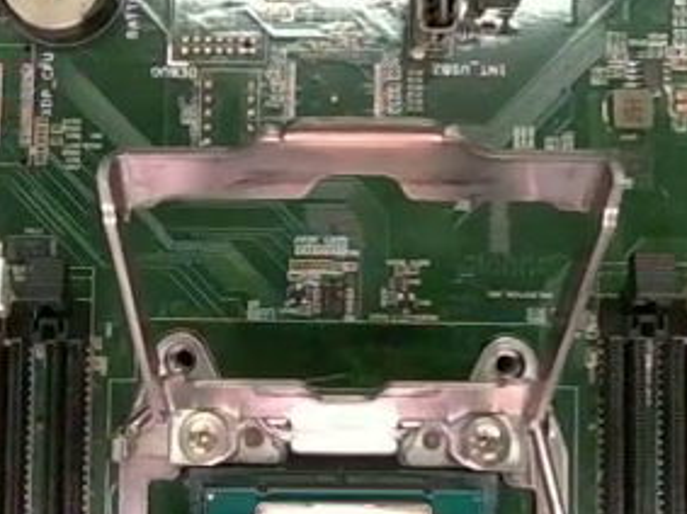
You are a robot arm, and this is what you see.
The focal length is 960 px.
In this image, the depth of point 132,120 is roughly 16.6 cm.
As the crow flies, point 411,313 to point 494,83 is 4.3 cm.
In camera coordinates, point 464,52 has a depth of 16.9 cm.
The depth of point 472,3 is 16.9 cm.
The Euclidean distance from point 132,120 to point 40,442 measures 5.8 cm.
